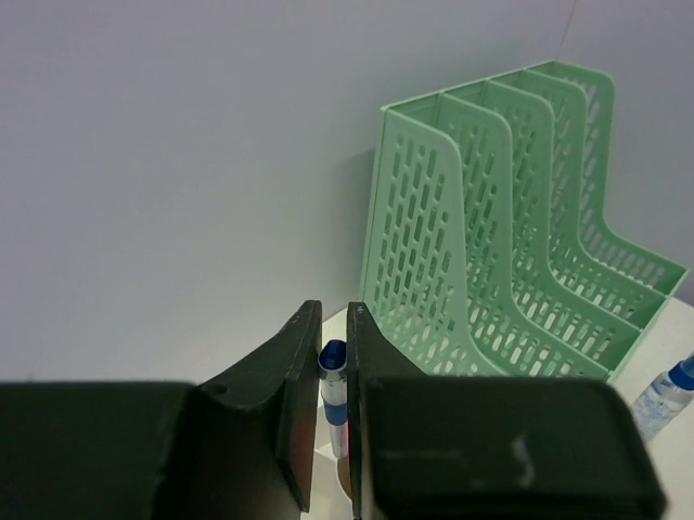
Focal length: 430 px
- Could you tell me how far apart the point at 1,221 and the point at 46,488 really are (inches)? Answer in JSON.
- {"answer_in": 10.9}
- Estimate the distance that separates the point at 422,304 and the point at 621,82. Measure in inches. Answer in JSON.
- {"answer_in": 18.1}
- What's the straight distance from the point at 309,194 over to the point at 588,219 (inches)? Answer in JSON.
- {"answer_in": 16.1}
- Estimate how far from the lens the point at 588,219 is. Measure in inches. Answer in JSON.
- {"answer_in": 23.0}
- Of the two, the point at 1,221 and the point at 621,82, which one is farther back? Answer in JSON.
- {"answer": "point at 621,82"}
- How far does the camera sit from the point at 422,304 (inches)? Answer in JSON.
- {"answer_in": 16.8}
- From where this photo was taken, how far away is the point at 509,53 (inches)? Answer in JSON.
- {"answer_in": 20.8}
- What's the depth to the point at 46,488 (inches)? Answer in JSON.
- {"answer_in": 1.1}
